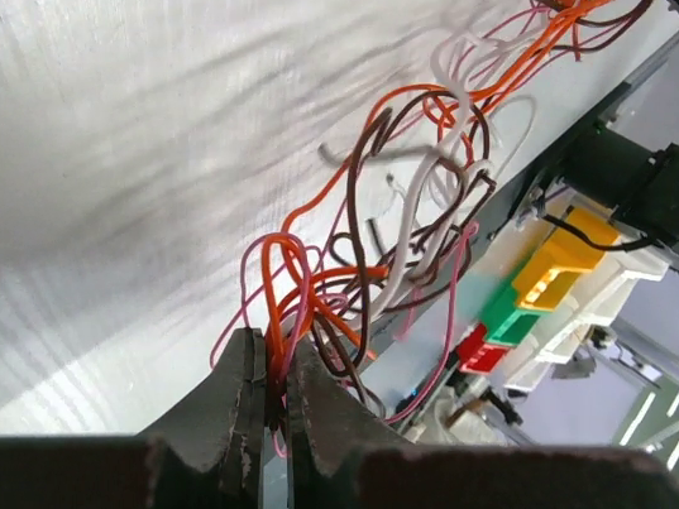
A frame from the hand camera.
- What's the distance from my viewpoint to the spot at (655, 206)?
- Its depth is about 49.9 centimeters.
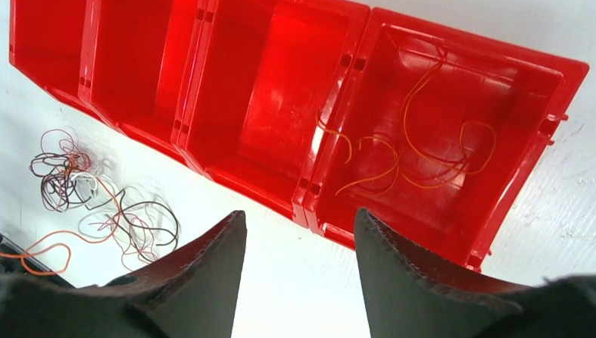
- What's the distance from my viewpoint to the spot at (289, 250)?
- Its depth is about 34.4 centimeters.
